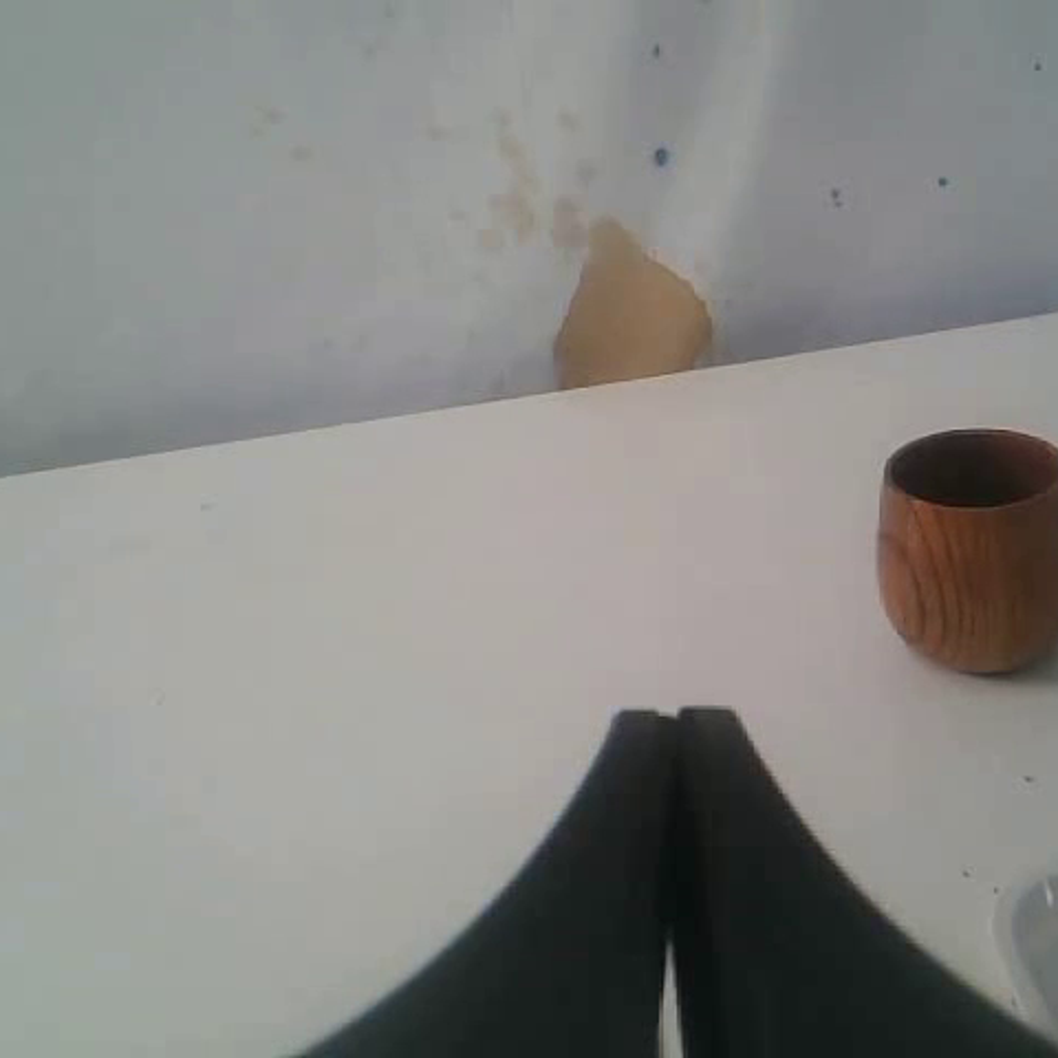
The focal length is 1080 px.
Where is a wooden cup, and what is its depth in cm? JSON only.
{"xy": [979, 534], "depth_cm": 37.5}
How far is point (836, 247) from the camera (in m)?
0.737
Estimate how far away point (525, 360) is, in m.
0.760
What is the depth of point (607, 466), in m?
0.623
